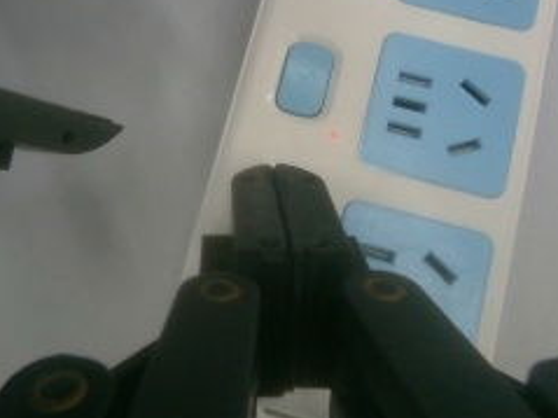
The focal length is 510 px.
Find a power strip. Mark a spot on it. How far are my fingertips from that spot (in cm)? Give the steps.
Where the fingertips would meet: pixel (267, 211), depth ≈ 11.2 cm
Power strip: pixel (388, 89), depth ≈ 11.9 cm
Forward = object depth − fingertip depth = 11.9 − 11.2 = 0.7 cm
Right of the fingertips ≈ 2.9 cm
Down from the fingertips ≈ -2.8 cm
Total distance = √(forward² + right² + down²) = √(0.7² + 2.9² + (-2.8)²) = 4.1 cm
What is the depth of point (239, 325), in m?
0.063
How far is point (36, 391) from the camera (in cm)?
5.6
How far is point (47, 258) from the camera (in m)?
0.143
